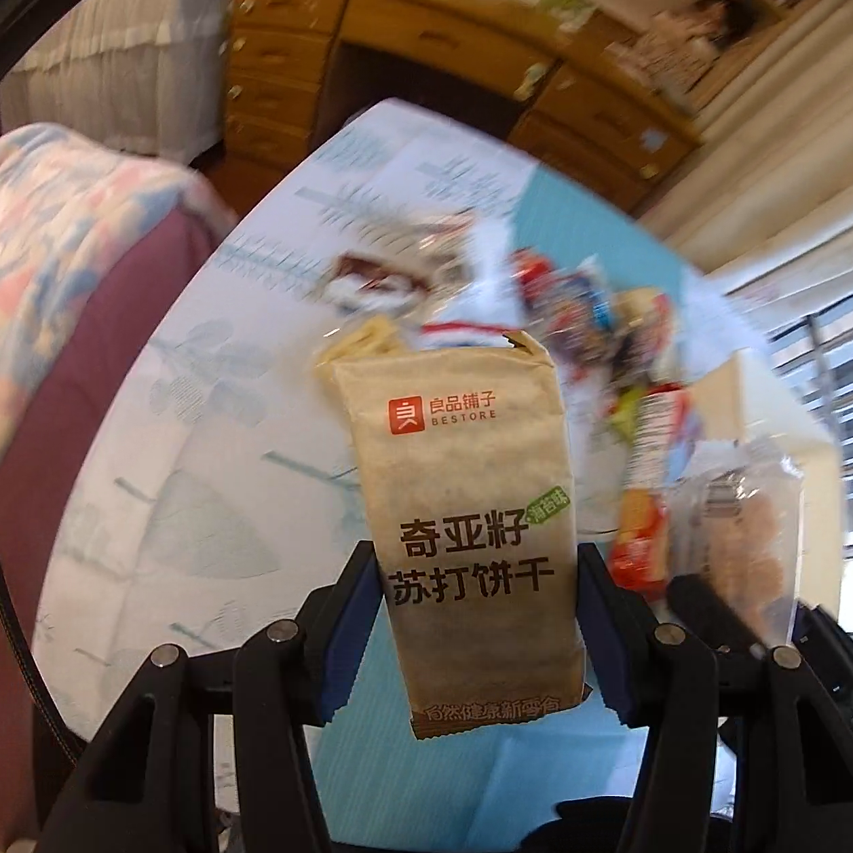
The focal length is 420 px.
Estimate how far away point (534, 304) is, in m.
0.313
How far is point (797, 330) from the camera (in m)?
0.583
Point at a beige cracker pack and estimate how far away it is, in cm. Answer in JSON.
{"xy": [460, 436], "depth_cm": 10.6}
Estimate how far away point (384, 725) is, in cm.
20.9
